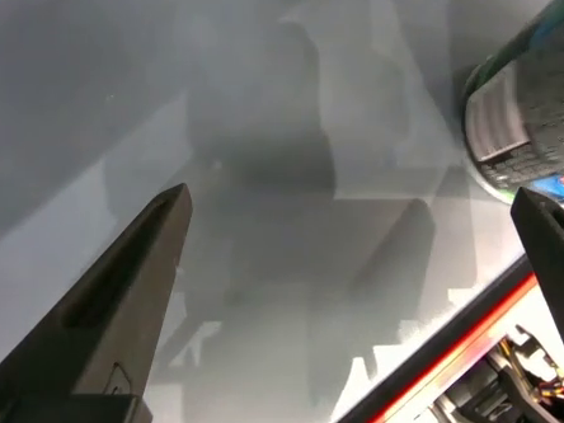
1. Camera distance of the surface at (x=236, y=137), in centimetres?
16.6
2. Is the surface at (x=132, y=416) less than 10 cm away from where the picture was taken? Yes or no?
yes
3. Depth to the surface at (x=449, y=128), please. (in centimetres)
15.9
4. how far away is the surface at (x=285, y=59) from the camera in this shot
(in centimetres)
16.7
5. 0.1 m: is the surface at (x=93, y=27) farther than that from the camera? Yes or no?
yes
